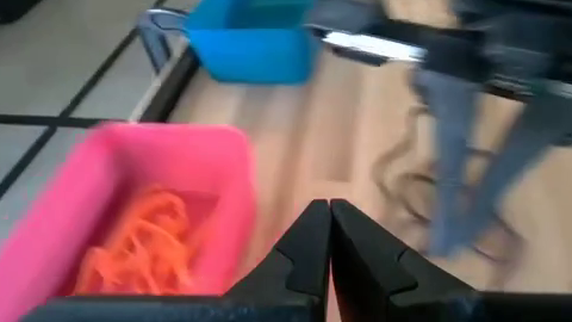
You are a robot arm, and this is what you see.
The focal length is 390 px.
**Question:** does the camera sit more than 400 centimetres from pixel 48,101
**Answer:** no

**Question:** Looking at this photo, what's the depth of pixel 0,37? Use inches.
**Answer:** 103.1 inches

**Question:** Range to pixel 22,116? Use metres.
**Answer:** 1.954 metres

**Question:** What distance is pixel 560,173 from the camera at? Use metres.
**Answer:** 0.271 metres

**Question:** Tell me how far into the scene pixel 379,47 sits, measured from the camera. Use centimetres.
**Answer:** 17.9 centimetres

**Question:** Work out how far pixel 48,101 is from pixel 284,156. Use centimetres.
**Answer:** 210.3 centimetres

